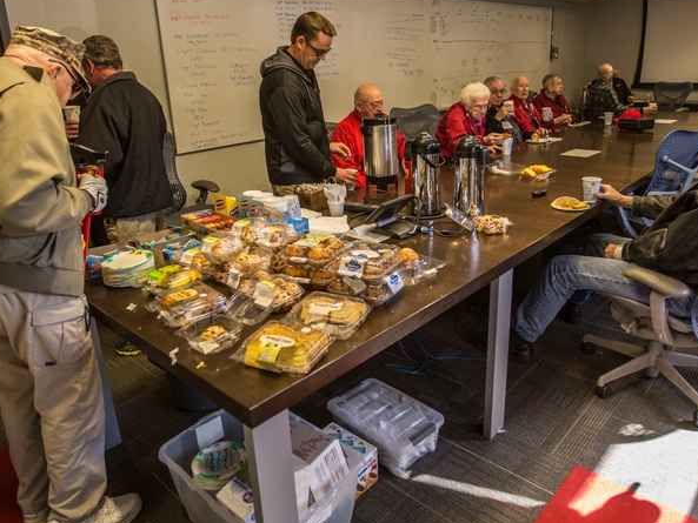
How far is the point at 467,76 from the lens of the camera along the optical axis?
242 inches

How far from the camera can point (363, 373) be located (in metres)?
2.54

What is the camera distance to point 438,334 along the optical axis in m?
2.83

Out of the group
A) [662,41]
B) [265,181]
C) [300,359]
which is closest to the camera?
[300,359]

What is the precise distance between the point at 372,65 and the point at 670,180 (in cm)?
288

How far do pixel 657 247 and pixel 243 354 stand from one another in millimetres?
1669

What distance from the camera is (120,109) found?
2387 mm

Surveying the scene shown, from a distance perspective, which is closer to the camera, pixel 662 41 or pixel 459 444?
pixel 459 444

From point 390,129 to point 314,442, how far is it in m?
1.34

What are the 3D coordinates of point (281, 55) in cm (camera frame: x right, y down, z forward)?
(-34, -104, 253)

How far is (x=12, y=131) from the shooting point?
45.3 inches

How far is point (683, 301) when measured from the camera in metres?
1.97

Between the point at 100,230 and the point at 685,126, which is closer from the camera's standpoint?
the point at 100,230

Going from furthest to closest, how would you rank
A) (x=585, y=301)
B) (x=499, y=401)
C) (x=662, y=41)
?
(x=662, y=41)
(x=585, y=301)
(x=499, y=401)

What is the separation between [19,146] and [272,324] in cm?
70

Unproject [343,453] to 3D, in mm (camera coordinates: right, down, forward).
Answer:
(-15, 596, 1659)

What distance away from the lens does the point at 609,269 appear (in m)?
2.15

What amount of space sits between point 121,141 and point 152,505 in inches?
62.9

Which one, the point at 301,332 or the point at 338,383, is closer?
the point at 301,332

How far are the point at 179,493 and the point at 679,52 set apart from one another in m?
9.50

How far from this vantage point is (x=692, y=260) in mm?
1903

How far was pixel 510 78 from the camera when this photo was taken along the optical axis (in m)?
6.96

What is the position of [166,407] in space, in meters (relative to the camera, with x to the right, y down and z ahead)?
(-0.80, 0.63, 2.33)
